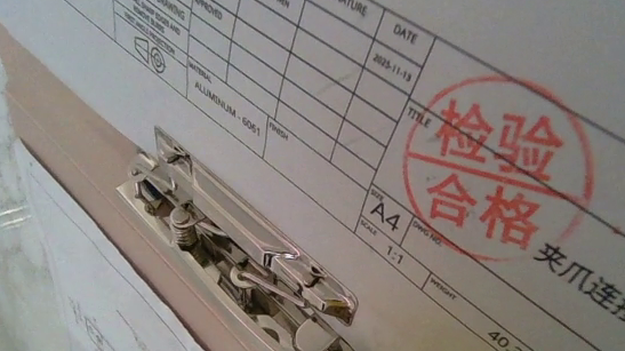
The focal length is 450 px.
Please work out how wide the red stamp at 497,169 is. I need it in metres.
0.026 m
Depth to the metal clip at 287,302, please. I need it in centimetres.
10.6 cm
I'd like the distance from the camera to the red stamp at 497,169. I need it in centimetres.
5.9 cm
